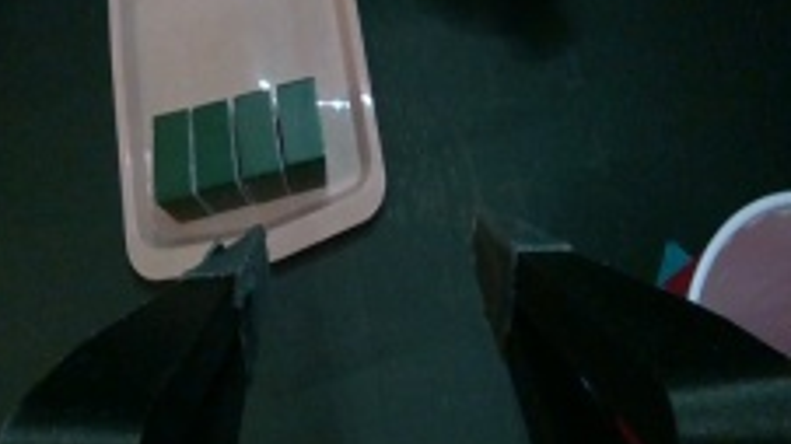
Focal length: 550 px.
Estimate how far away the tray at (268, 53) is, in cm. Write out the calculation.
Physical size ≈ 15.3 cm
Edge pixels: (112, 76), (361, 40)
Size in pixels = sqrt((361 - 112)^2 + (76 - 40)^2) = 252 px
Depth = focal length * physical size / size in pixels = 550 * 15.3 / 252 = 33.4 cm
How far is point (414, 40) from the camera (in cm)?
34.6
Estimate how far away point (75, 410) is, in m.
0.074
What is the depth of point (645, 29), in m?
0.344
